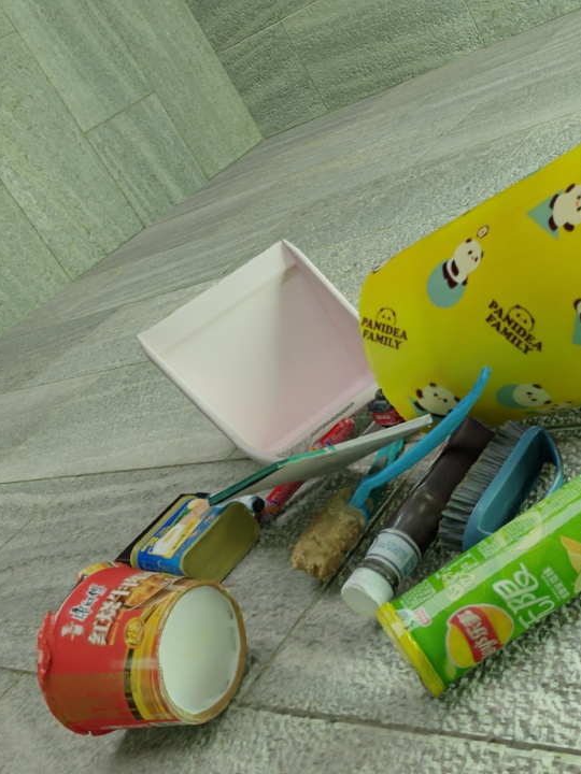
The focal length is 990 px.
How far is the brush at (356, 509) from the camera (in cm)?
83.0
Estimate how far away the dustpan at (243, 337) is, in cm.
111.2
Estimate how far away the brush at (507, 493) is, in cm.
79.4
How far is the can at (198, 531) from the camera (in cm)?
98.1
